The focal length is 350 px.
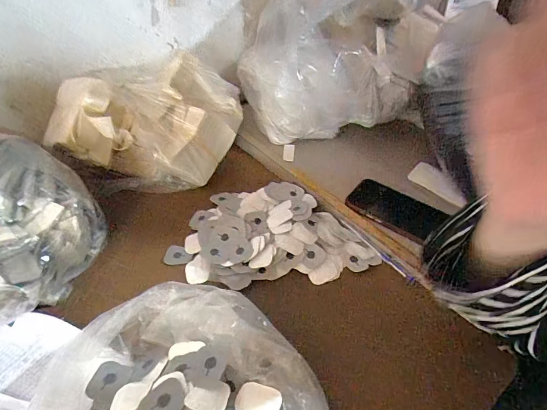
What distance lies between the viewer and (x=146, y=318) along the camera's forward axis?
1.230ft

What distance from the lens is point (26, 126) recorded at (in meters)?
0.586

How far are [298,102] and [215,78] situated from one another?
0.513ft

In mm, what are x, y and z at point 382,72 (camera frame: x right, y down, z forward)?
(179, -218, 573)

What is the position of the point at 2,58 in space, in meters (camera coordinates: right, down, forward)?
(-0.404, -0.218, 0.519)

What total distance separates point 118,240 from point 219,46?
480 millimetres

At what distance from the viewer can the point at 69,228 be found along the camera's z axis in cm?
40.8

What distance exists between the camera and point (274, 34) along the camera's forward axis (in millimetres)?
692

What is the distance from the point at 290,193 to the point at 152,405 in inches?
13.98

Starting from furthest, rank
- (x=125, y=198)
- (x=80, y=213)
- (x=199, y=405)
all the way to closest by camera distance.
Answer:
(x=125, y=198) → (x=80, y=213) → (x=199, y=405)

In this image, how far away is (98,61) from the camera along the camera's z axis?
1.970ft

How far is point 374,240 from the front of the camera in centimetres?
49.7

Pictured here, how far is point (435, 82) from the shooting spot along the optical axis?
518 mm

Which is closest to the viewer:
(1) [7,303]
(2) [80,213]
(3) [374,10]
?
(1) [7,303]

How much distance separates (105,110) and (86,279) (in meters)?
0.249

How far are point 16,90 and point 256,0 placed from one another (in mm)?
500

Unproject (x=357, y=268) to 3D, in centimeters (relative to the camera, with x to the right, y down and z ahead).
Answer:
(11.5, 8.6, 47.4)

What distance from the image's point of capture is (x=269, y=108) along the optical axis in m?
0.634

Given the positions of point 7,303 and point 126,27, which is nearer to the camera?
point 7,303

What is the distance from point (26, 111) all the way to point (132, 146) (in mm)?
190

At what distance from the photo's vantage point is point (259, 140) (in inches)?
26.77

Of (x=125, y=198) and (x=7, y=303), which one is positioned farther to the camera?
(x=125, y=198)

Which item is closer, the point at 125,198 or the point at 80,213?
the point at 80,213
